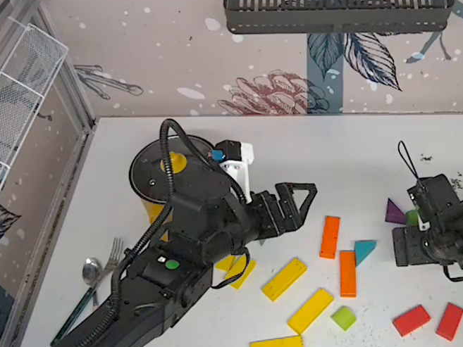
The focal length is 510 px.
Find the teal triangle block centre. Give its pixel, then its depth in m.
(363, 247), 1.001 m
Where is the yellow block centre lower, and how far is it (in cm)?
(320, 299), 93.4 cm
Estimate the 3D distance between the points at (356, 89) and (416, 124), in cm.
17.9
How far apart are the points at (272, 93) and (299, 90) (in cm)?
6.5
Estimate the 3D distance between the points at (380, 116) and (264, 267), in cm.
49.8
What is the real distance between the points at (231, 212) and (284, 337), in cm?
37.5
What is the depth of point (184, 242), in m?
0.614
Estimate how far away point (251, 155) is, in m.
0.730
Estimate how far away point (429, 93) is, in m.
1.225
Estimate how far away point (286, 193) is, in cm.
69.1
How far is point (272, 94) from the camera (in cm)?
123.0
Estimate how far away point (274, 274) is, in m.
0.968
